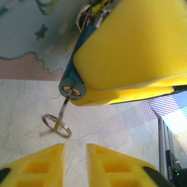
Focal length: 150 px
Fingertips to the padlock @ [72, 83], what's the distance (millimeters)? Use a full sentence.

Right now, the padlock @ [72, 83] is 53mm from the gripper tips.

